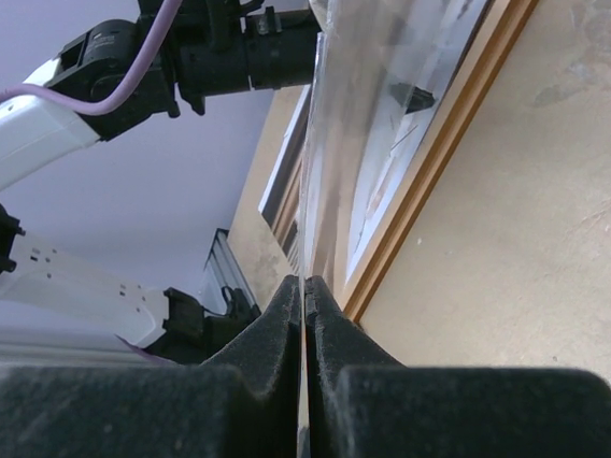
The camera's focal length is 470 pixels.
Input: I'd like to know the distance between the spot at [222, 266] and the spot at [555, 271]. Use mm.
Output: My estimate is 647 mm.
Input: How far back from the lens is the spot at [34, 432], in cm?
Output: It's 3.1 cm away.
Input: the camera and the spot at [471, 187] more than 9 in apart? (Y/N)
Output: Y
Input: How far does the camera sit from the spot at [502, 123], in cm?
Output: 34.7 cm or so.
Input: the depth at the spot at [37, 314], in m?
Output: The spot at [37, 314] sits about 0.868 m away.
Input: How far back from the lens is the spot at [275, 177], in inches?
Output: 27.9 in, roughly.
